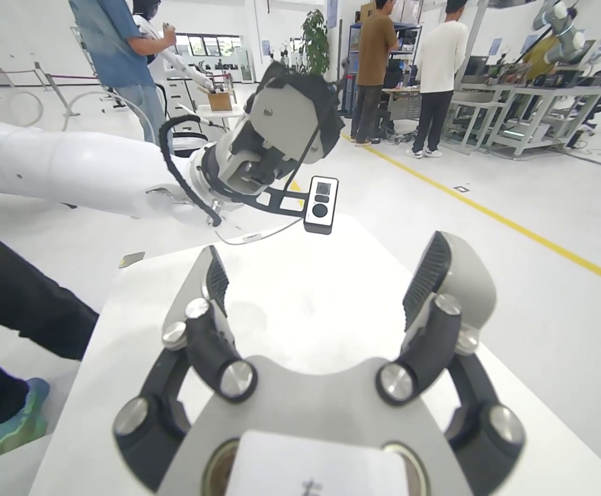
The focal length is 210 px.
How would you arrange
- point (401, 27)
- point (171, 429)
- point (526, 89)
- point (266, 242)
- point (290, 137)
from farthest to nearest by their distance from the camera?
point (401, 27)
point (526, 89)
point (266, 242)
point (290, 137)
point (171, 429)

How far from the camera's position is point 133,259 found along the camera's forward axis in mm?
1401

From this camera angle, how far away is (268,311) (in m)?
0.39

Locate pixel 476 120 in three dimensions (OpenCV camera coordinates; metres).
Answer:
(2.339, -1.648, 3.097)

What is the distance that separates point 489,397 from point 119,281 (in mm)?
602

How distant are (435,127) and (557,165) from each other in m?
1.60

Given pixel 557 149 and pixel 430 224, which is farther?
pixel 557 149

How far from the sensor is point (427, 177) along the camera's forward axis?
2461 millimetres

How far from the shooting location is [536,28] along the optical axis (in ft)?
7.73

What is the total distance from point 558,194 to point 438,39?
1991mm

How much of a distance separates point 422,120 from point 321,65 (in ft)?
10.11

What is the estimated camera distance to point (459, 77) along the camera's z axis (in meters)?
3.21

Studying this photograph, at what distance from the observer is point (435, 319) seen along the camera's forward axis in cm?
6.8

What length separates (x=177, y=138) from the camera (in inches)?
97.36

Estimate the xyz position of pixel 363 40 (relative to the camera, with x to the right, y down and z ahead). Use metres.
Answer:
(0.560, -2.377, 2.604)

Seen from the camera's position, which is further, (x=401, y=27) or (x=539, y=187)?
(x=401, y=27)

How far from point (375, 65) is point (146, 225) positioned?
10.293 feet

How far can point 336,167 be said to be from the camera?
8.682 feet

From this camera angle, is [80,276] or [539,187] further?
[539,187]

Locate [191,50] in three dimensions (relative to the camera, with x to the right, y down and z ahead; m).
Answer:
(-2.931, -4.206, 4.847)

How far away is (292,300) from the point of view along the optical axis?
0.41 metres

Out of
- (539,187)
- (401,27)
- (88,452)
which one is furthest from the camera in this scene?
(401,27)

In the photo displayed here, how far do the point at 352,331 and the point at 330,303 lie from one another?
0.07m
